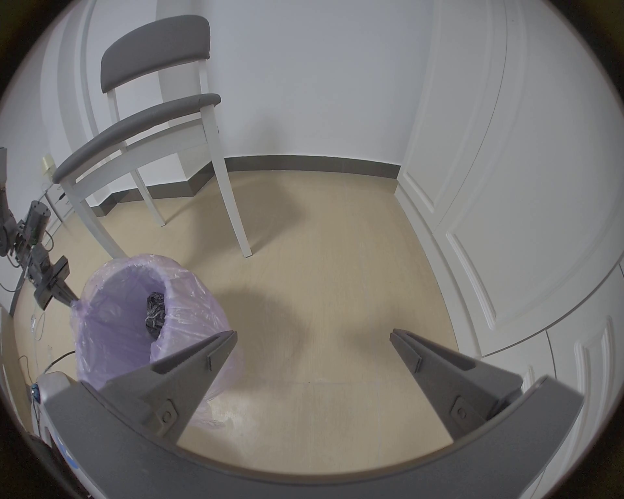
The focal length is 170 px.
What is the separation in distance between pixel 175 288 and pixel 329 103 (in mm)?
945

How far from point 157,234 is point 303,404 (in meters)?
0.822

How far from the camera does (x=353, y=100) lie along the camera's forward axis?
640mm

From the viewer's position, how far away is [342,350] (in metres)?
0.350

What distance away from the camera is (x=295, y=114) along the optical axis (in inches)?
28.00

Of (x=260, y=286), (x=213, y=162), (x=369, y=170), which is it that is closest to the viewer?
(x=213, y=162)

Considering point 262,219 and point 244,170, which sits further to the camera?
point 244,170

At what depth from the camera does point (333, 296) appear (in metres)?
0.440

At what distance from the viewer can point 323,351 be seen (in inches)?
13.66

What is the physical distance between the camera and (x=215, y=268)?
1.582 ft

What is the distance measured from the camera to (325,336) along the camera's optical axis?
0.371 metres

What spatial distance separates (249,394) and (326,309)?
0.270 m

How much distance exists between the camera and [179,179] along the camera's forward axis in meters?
0.680

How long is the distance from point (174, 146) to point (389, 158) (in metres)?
1.010

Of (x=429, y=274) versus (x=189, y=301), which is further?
(x=429, y=274)

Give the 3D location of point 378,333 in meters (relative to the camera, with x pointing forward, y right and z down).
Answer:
(0.375, 0.165, 0.206)

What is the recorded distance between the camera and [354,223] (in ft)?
2.104

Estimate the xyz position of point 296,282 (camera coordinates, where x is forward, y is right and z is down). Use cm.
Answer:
(46.5, -4.4, 9.0)

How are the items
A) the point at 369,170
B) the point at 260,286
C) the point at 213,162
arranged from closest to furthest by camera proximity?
the point at 213,162 < the point at 260,286 < the point at 369,170

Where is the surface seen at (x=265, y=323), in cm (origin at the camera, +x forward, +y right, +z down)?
(38.5, -11.4, 18.1)

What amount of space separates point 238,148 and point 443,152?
3.270 ft

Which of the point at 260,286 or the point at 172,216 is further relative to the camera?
the point at 172,216

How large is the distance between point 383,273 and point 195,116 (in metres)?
0.597
